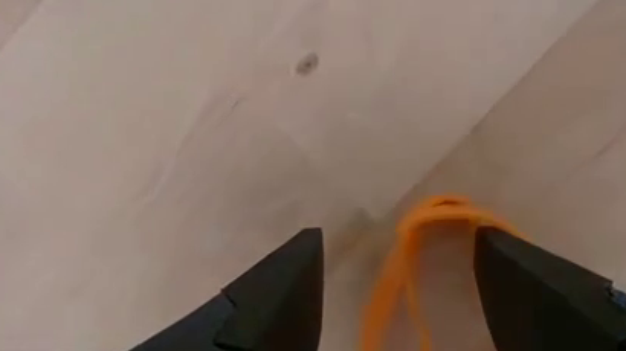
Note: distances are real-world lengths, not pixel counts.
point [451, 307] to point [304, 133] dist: 5.3 centimeters
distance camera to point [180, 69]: 11.6 centimeters
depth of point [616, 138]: 10.8 centimeters
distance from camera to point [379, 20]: 11.1 centimeters
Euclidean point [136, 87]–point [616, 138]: 11.2 centimeters
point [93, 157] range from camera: 12.0 centimeters
